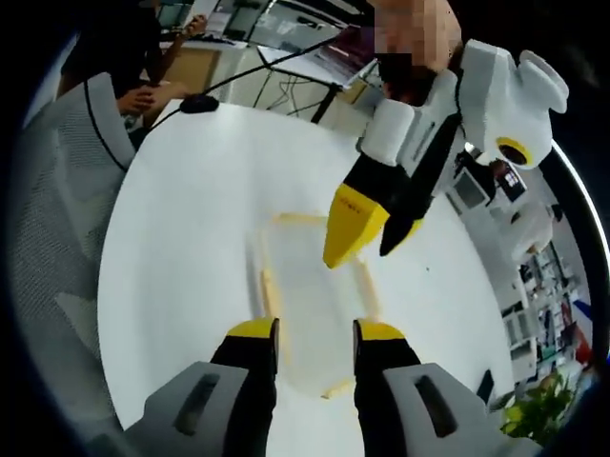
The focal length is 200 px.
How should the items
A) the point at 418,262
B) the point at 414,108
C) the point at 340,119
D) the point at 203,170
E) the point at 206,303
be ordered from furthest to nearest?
the point at 340,119 > the point at 418,262 > the point at 203,170 > the point at 206,303 > the point at 414,108

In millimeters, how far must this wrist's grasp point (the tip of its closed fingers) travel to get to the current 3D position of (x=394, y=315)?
219

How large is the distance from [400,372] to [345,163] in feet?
1.636

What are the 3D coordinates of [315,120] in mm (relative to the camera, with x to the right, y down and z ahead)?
(10, -478, 773)

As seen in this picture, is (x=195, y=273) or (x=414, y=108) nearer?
(x=414, y=108)

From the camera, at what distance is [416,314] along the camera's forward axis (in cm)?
31.8

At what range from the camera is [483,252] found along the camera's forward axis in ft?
2.469

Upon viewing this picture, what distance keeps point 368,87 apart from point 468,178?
12.111 ft

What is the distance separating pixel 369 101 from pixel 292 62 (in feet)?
15.514

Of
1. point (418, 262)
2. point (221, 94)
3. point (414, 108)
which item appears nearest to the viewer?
point (414, 108)

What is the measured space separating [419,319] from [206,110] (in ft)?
2.070

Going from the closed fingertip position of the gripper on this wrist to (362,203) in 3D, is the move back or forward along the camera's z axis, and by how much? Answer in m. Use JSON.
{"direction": "back", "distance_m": 0.034}

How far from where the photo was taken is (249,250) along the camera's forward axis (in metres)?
0.244

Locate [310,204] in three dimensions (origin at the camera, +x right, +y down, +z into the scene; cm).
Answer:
(-0.6, -4.7, 34.4)

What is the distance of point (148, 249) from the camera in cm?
17.7

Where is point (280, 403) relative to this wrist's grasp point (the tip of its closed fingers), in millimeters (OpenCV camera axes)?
(-46, 127, 28)

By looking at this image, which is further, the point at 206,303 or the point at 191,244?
the point at 191,244

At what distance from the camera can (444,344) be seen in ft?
1.012

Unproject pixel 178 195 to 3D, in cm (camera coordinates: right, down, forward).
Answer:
(-18.7, -5.0, 23.2)

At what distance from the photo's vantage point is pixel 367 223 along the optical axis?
9.4 centimetres

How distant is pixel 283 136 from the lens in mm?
434

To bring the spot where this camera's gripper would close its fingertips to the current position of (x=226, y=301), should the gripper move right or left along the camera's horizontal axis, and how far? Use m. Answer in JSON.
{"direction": "left", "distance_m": 0.106}

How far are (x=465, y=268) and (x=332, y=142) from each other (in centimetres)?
60.7

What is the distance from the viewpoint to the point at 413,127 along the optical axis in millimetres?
72

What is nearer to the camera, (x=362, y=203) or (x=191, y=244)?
(x=362, y=203)

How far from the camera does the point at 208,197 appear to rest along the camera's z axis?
0.837 ft

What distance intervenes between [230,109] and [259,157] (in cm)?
21.2
